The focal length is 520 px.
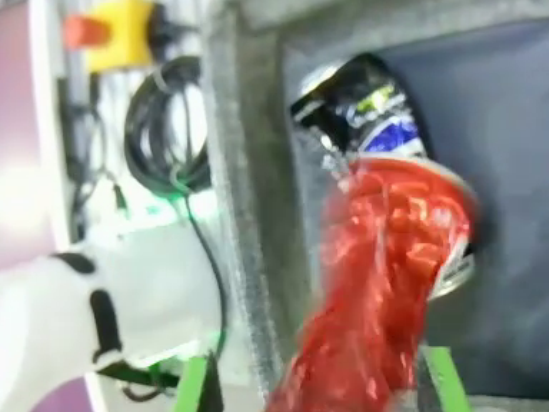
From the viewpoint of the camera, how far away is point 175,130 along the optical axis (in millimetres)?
552

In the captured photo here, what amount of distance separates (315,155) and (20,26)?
1.713ft

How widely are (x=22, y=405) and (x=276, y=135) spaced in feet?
0.96

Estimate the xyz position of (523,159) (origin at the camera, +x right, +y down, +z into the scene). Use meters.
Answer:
(0.128, -0.025, 0.247)

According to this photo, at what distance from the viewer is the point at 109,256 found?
46.6 centimetres

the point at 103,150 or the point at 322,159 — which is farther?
the point at 103,150

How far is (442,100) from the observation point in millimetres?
268

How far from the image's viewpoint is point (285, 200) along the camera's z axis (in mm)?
301

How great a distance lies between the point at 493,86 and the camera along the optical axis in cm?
25.1

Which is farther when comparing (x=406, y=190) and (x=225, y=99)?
(x=225, y=99)

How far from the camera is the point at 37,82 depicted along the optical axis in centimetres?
62.0

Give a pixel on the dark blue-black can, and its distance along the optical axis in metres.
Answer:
(363, 113), 0.250 metres

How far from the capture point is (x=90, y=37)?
51.0 cm

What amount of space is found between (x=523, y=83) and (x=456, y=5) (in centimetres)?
5.4

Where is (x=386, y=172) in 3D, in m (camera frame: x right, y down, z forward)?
(0.051, -0.016, 0.234)

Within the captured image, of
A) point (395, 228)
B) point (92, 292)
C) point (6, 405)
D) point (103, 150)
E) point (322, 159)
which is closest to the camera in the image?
point (395, 228)

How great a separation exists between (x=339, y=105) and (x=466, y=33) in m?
0.08

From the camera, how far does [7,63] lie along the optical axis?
622mm
